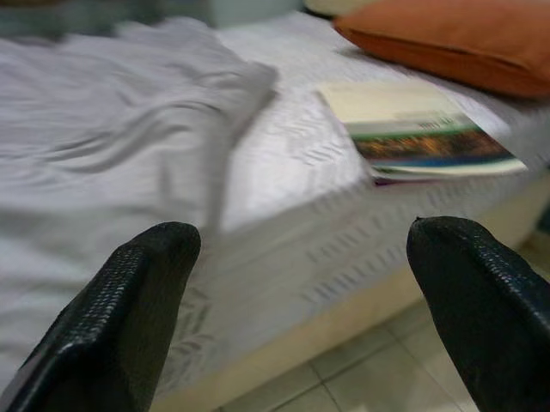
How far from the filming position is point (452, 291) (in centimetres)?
8.0

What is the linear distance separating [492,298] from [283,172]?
0.352 metres

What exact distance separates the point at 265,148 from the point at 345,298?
0.804 feet

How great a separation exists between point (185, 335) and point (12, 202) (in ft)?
0.689

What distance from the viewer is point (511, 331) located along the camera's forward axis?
0.200ft

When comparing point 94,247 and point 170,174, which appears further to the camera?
point 170,174

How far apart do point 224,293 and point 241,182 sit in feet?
0.413

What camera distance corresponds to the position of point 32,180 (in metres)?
0.312

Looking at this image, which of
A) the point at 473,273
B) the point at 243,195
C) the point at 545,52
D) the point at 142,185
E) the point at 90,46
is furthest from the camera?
the point at 90,46

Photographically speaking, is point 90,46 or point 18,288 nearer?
point 18,288

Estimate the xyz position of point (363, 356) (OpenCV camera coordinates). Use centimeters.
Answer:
(17.2, 30.3, 68.4)

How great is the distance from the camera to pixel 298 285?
43.7 cm

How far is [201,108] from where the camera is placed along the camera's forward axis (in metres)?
0.386

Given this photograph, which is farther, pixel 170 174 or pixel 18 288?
pixel 170 174

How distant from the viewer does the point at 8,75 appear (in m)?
0.733

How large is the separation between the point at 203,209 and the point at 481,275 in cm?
27.5

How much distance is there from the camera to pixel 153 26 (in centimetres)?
97.1

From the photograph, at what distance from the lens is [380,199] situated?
44.6cm

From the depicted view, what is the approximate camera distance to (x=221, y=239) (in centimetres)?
35.4

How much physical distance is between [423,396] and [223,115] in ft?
1.984

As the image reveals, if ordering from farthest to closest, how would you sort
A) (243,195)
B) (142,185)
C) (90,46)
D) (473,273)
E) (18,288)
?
(90,46) → (243,195) → (142,185) → (18,288) → (473,273)

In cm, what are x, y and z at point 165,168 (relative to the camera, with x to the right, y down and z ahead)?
(-10.4, -3.4, 31.9)

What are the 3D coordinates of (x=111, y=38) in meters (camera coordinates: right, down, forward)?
(-0.445, -0.447, 0.915)
